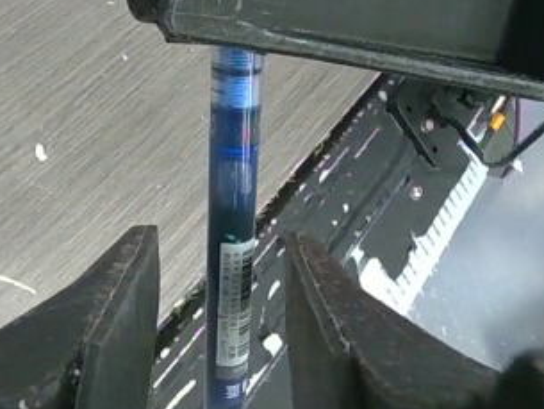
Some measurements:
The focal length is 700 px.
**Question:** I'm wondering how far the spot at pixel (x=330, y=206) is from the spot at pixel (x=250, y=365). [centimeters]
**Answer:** 13 centimeters

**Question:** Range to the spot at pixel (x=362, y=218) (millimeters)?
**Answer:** 508 millimeters

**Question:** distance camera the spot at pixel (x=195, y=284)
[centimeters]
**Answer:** 41 centimeters

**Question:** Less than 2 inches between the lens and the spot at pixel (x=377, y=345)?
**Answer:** no

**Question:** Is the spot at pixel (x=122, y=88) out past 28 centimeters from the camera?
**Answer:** yes

